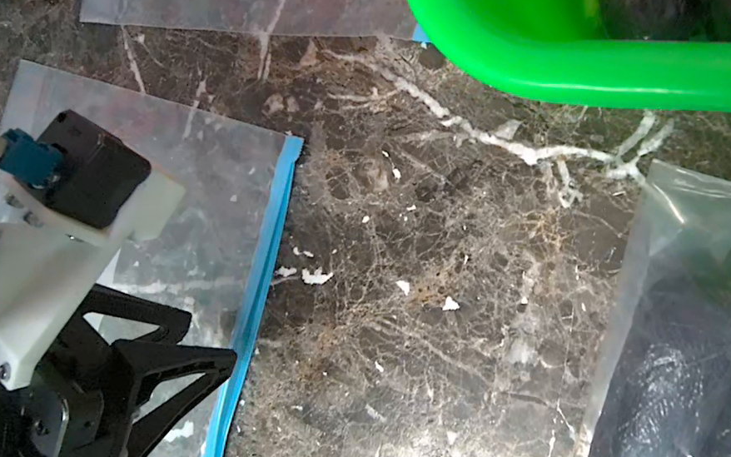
Query: Judging from the image, how far is the point at (679, 177) from the point at (153, 21), in centimeters?
Result: 36.9
Query: Which object has the greater depth, the point at (557, 370) or the point at (424, 65)?
Result: point at (424, 65)
Query: What distance separates the point at (357, 396) from the camera, in centimeters?
Result: 30.3
Query: checking depth order, the point at (679, 177) or the point at (59, 49) nearer the camera?
Result: point at (679, 177)
Query: Which is at a greater distance from the camera, the point at (593, 348) or the point at (153, 21)?
Result: point at (153, 21)
